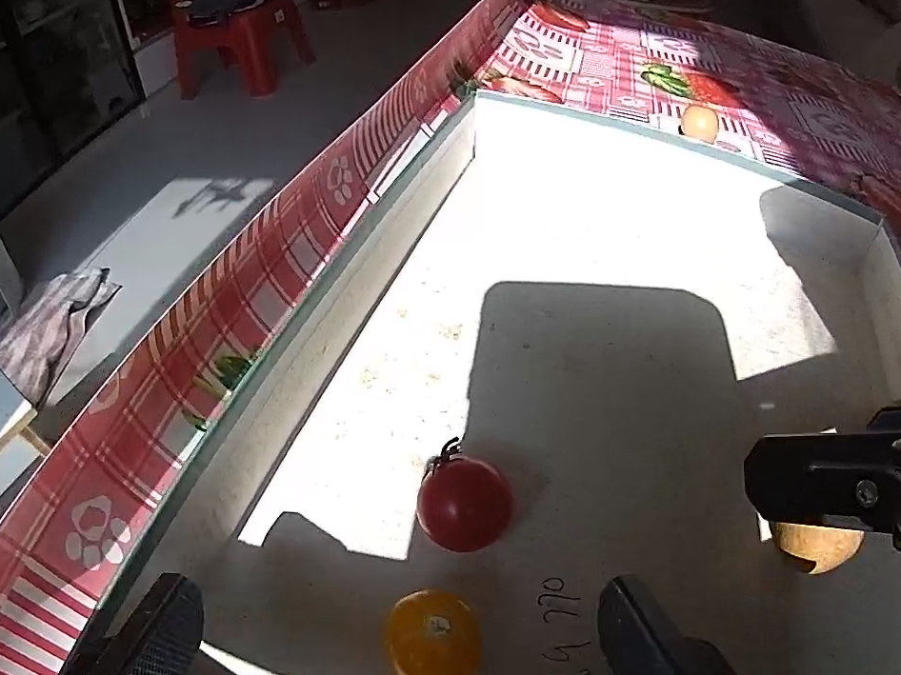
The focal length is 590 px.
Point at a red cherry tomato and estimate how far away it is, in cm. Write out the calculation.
Pixel: (465, 507)
Edges: (424, 474), (501, 533)
Size in pixels = √((501 − 424)² + (533 − 474)²) = 97 px
True size ≈ 2.3 cm
Depth = focal length × true size ÷ size in pixels = 590 × 2.3 ÷ 97 = 14.0 cm
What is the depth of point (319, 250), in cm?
19.9
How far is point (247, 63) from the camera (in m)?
1.653
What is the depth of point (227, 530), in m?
0.146
